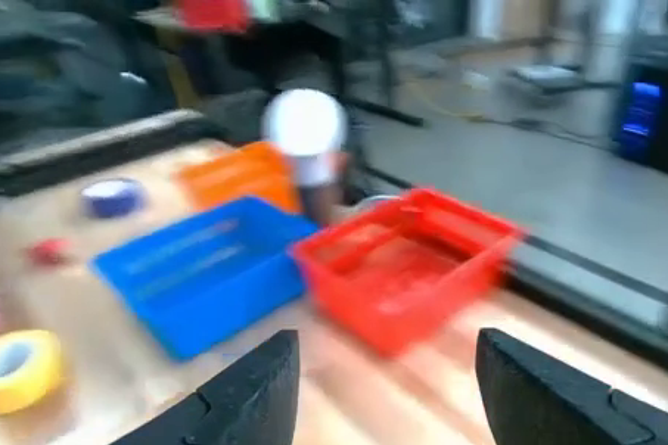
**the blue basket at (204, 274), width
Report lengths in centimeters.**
15.1

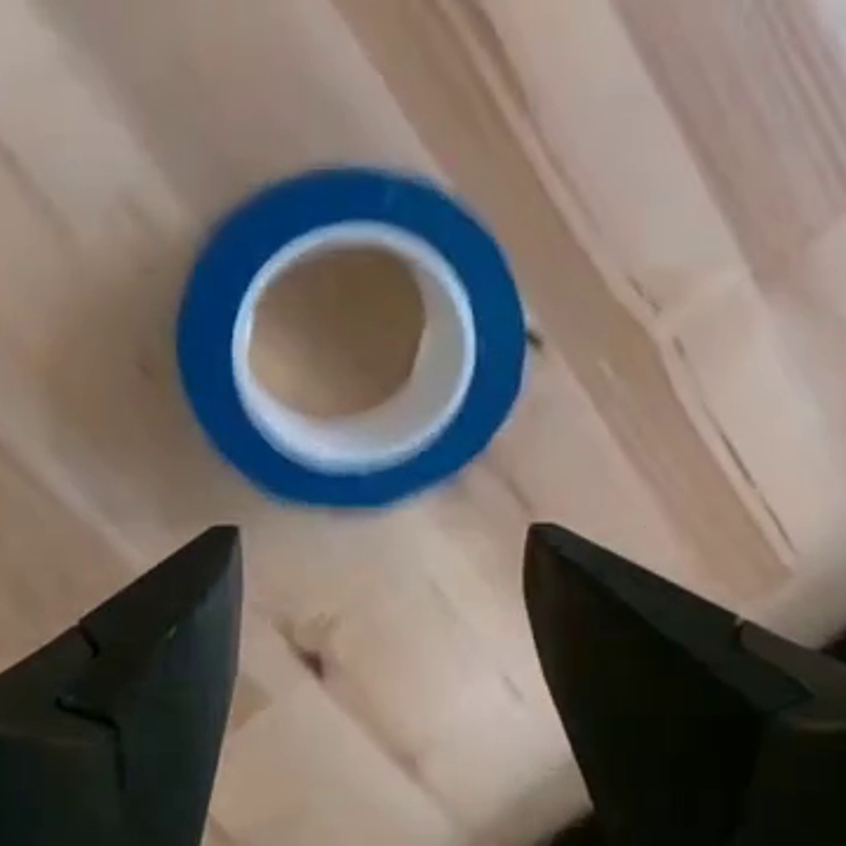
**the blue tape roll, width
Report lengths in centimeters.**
6.2

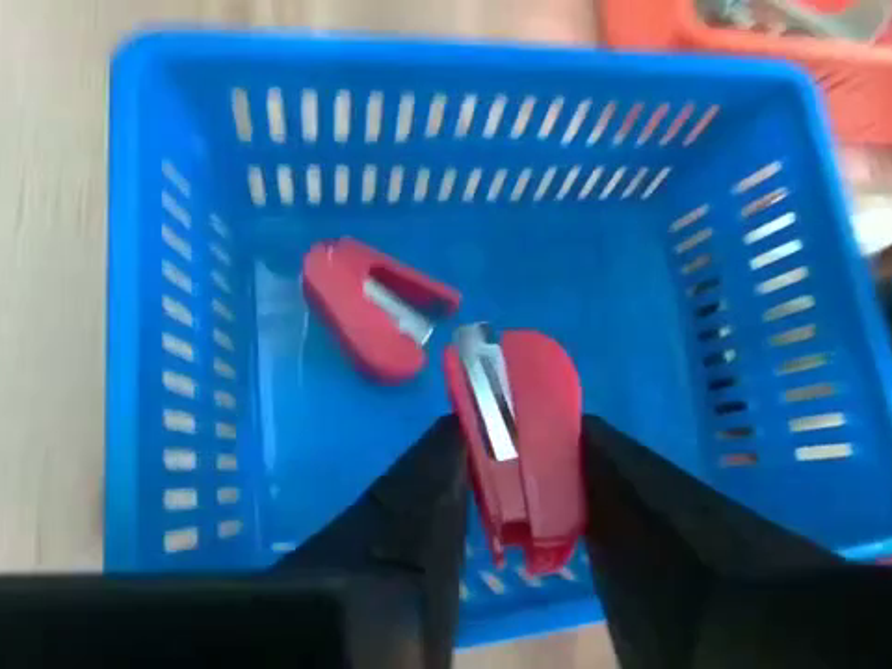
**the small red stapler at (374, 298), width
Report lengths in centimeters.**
3.3

